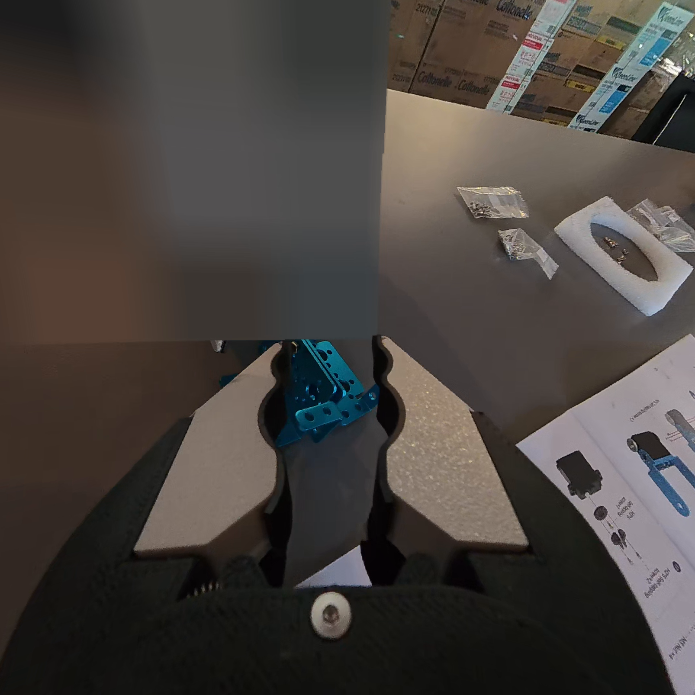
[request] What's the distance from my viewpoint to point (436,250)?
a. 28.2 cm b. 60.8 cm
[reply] a
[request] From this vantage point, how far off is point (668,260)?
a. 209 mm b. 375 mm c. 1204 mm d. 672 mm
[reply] b
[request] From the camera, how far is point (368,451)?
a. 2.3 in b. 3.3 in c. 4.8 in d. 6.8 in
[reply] d
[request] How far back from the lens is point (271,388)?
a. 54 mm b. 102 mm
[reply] b
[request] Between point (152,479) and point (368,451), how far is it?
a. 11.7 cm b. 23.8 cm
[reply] a
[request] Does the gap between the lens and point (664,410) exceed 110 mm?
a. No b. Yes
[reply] b
